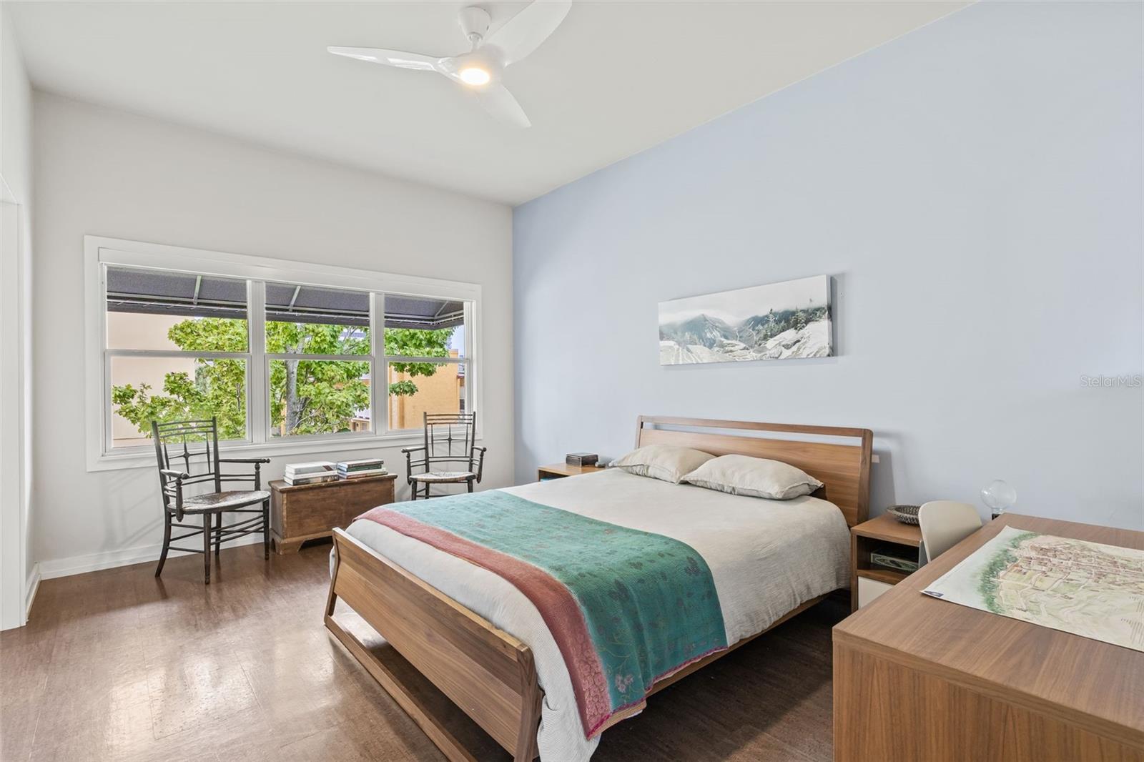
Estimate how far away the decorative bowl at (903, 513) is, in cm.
269.1
